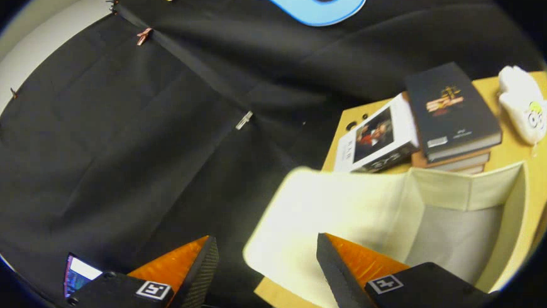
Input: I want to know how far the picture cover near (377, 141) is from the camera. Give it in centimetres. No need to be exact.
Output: 46
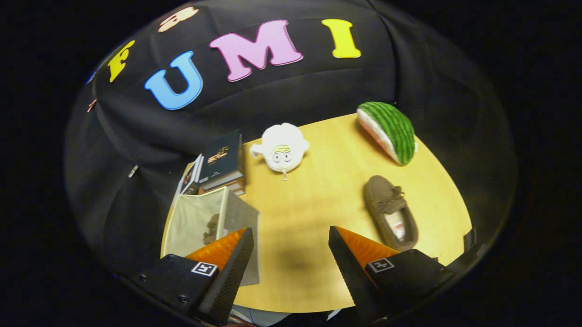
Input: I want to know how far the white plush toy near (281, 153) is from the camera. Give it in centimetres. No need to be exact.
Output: 49
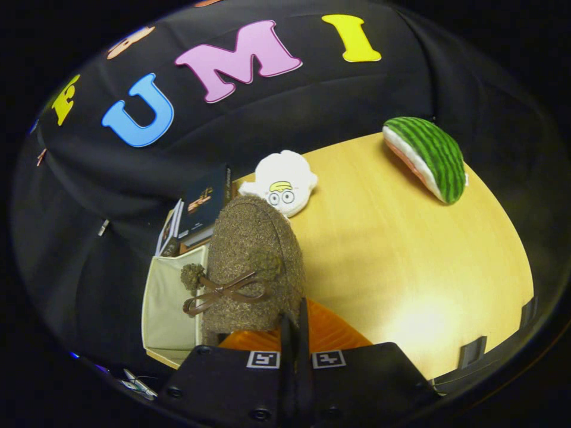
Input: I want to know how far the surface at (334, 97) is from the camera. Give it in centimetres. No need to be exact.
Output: 60
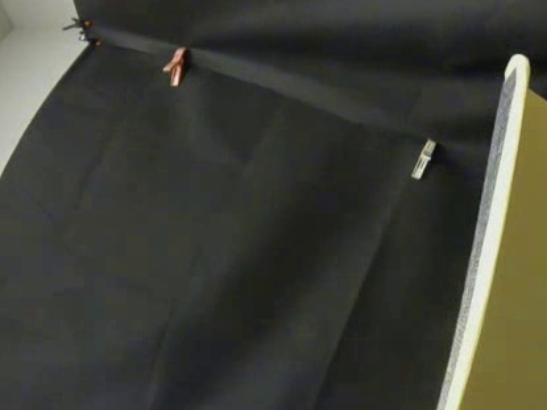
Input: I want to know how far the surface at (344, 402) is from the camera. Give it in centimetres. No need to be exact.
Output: 87
